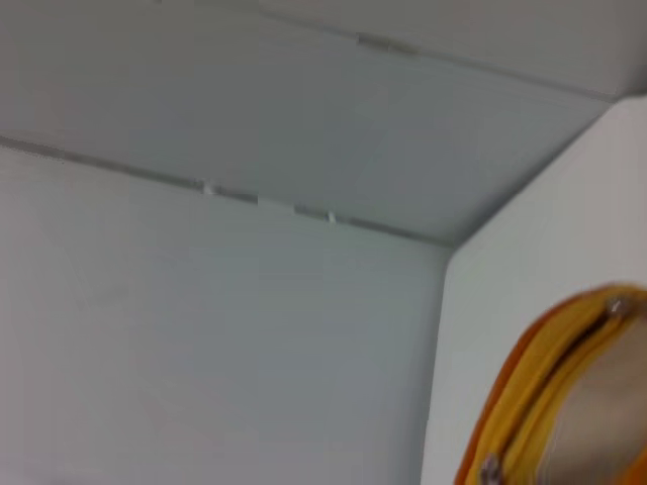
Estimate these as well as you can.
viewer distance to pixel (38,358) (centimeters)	75
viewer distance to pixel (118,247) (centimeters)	80
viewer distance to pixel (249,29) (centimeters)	49
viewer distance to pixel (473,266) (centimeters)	73
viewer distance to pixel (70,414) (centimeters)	74
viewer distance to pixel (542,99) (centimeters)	50
